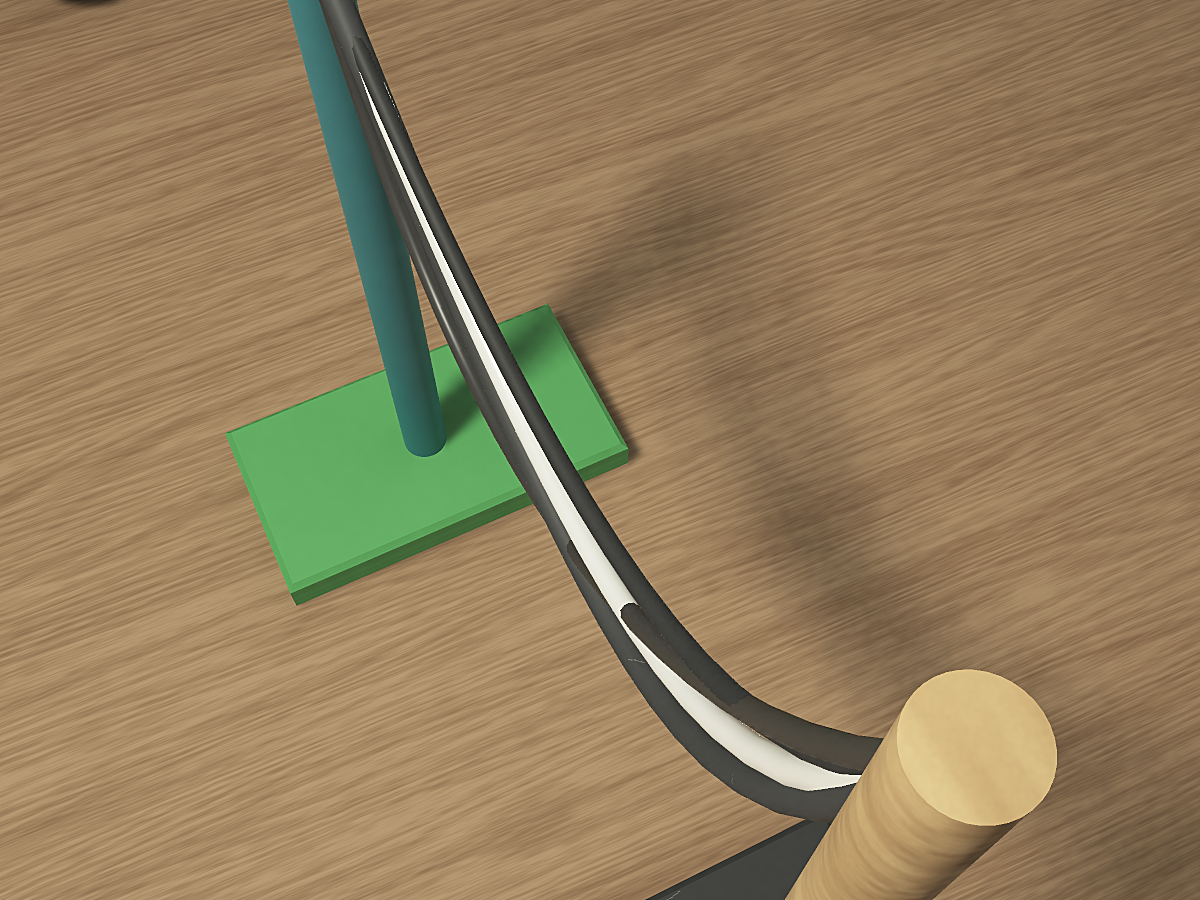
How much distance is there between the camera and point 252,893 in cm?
44.0

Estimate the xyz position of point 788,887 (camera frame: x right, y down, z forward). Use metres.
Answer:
(0.056, 0.131, 0.426)

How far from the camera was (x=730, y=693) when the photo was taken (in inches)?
8.17

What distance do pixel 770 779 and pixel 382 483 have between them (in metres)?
0.304

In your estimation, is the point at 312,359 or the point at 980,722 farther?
the point at 312,359

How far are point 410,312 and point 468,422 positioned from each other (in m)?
0.088

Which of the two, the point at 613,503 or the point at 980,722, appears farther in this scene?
the point at 613,503

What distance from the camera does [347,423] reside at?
49.9cm

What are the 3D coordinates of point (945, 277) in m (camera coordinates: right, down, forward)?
(0.133, -0.066, 0.546)

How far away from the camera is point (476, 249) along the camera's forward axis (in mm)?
552

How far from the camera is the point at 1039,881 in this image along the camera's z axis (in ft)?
1.446

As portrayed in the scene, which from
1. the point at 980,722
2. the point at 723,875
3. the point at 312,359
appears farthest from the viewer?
the point at 312,359

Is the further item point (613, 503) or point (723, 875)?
point (613, 503)

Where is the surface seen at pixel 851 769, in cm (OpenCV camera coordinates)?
(2.9, 3.6, 16.1)

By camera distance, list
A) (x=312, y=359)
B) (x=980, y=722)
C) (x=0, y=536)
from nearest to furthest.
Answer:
(x=980, y=722) → (x=0, y=536) → (x=312, y=359)

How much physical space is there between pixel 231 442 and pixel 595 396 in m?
0.129

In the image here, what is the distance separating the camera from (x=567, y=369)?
20.06 inches

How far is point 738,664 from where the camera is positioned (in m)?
0.474

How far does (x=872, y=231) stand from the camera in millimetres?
556

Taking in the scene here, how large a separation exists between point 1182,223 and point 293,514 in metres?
0.358

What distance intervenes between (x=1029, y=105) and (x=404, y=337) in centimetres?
30.4

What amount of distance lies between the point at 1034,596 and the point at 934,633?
0.124ft

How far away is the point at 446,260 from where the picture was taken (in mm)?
286
